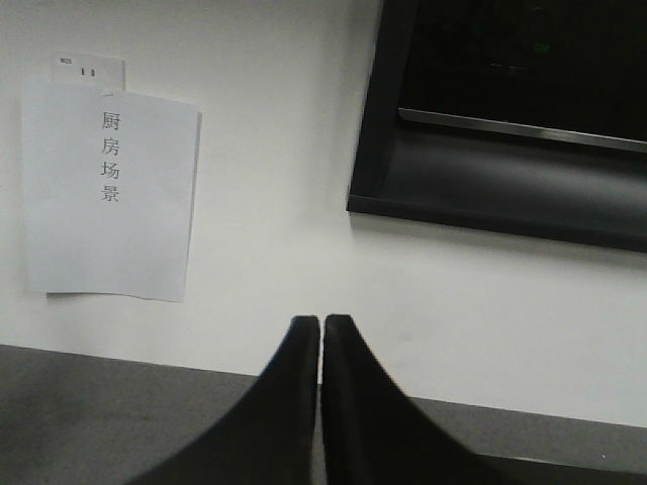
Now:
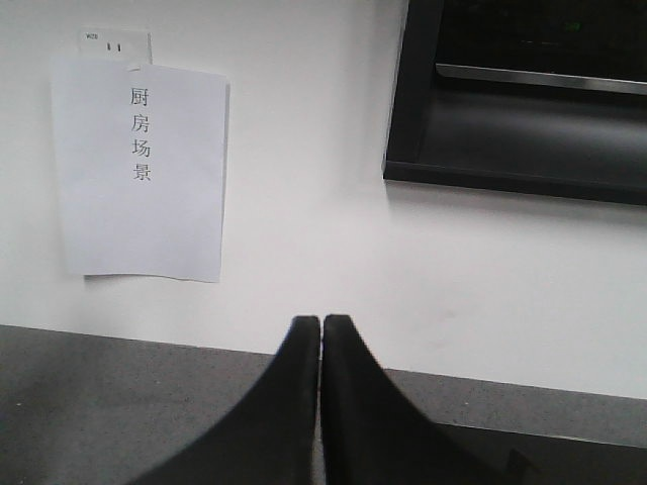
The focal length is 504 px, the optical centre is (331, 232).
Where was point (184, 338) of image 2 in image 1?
[146, 357]
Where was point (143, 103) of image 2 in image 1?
[114, 127]
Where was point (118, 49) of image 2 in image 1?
[92, 74]
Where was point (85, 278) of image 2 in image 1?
[47, 295]
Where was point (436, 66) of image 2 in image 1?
[398, 110]
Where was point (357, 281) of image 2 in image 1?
[319, 305]
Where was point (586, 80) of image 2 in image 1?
[541, 130]
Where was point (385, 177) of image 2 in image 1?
[348, 209]
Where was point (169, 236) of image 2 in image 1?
[135, 257]
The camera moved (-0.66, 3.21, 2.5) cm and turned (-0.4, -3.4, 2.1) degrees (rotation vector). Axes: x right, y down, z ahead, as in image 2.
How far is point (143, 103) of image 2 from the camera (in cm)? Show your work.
Match in image 1: (114, 127)
Lens distortion: small
With the camera's turn undone = (114, 127) rotated by (0.4, 3.4, -2.1) degrees = (145, 133)
Parallax in y = 133 − 103 = 30 px
Pixels from centre = 133 − 232 = -99 px
Depth = (focal length × move down − pixels from centre × move ahead) ÷ parallax = (504 × 3.21 − (-99) × 2.5) ÷ 30 = (1617.84 − (-247.5)) ÷ 30 = 1865.34 ÷ 30 = 62.2 cm
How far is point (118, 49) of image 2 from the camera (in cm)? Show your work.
Match in image 1: (92, 74)
Lens distortion: small
With the camera's turn undone = (92, 74) rotated by (0.4, 3.4, -2.1) degrees = (122, 82)
Parallax in y = 82 − 49 = 33 px
Pixels from centre = 82 − 232 = -150 px
Depth = (focal length × move down − pixels from centre × move ahead) ÷ parallax = (504 × 3.21 − (-150) × 2.5) ÷ 33 = (1617.84 − (-375)) ÷ 33 = 1992.84 ÷ 33 = 60.4 cm
